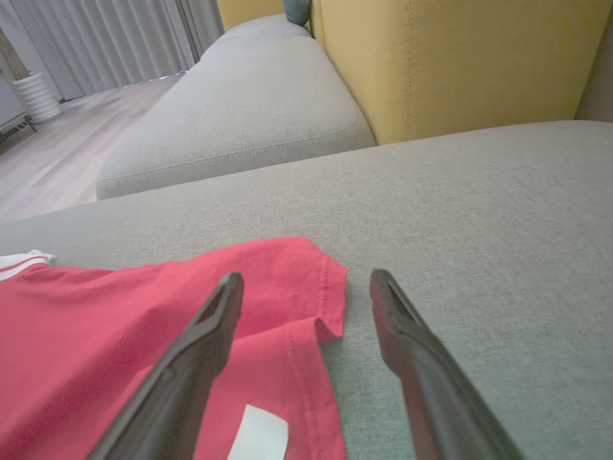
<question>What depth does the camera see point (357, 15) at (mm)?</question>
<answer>646 millimeters</answer>
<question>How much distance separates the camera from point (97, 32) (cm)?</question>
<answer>318.5 centimeters</answer>
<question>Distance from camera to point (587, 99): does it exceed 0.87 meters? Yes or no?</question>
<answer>no</answer>
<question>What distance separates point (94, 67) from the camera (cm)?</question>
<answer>336.0 centimeters</answer>
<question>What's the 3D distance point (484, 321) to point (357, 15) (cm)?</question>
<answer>66.3 centimeters</answer>
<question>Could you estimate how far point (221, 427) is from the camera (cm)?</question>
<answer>15.1 centimeters</answer>
